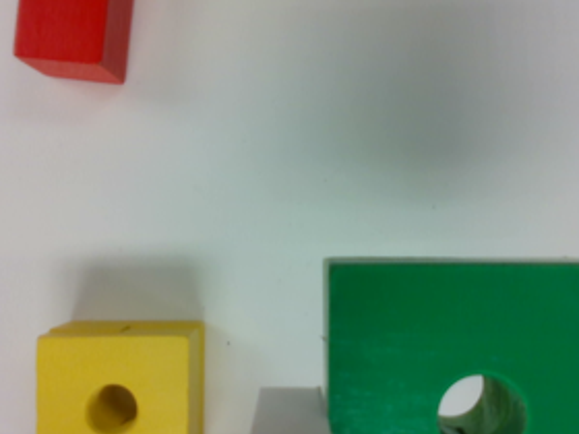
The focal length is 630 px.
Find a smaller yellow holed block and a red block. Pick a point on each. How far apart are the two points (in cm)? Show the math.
Smaller yellow holed block: pixel (118, 399), depth ≈ 21.4 cm
Red block: pixel (75, 29), depth ≈ 19.9 cm
Difference in the image plane ≈ 12.0 cm
Depth difference = 21.4 − 19.9 = 1.5 cm
Distance = √(difference in the image plane² + depth difference²) = √(12.0² + 1.5²) = 12.1 cm
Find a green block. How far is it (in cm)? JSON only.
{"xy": [476, 350], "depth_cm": 10.9}
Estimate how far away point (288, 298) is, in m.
0.23
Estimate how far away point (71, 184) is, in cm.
22.6
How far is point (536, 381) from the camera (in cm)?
10.9
